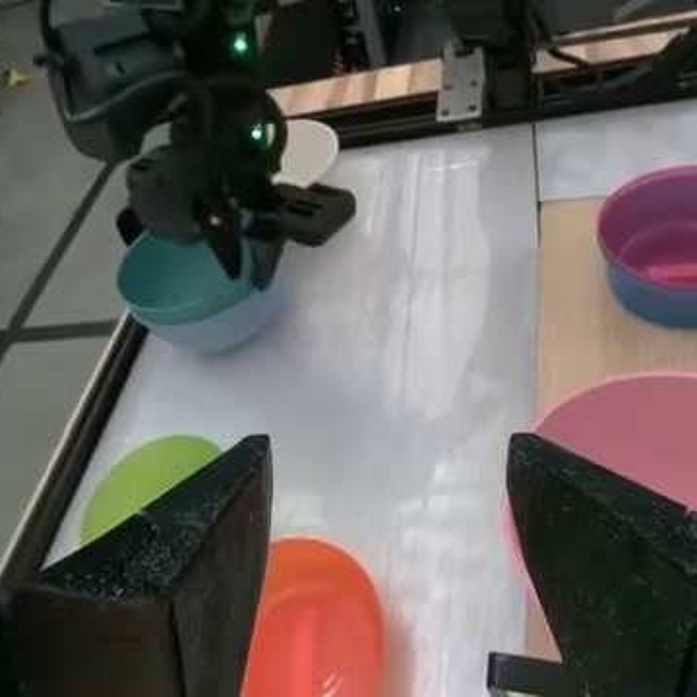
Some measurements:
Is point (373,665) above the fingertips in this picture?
No.
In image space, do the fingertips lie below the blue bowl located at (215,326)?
Yes.
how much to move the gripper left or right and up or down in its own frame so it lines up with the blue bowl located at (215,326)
0.108 metres left; 0.099 metres down.
